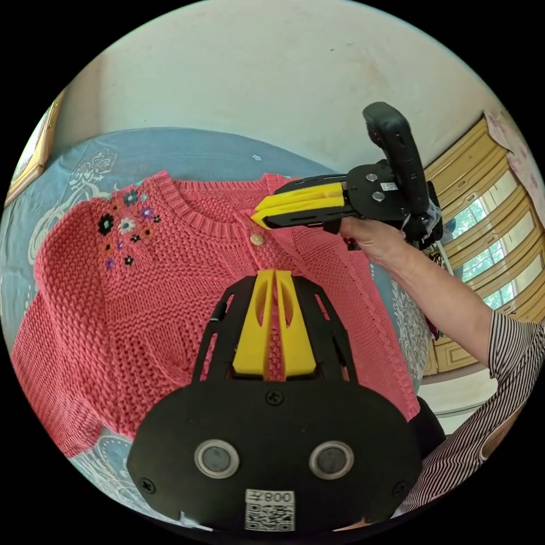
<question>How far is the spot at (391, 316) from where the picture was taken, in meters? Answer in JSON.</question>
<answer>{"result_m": 0.386}</answer>
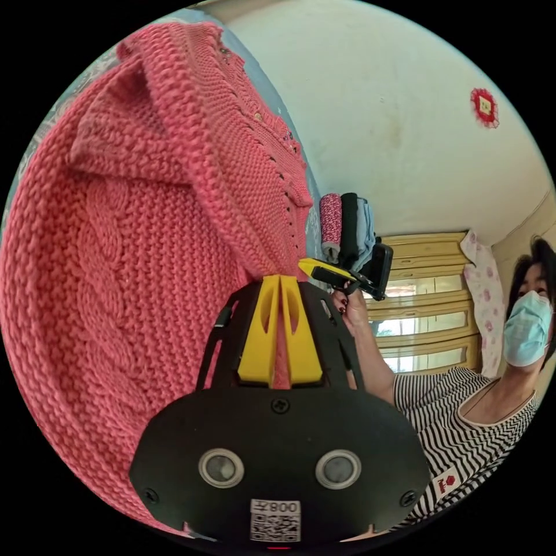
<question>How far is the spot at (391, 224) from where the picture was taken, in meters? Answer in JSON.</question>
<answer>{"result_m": 1.354}</answer>
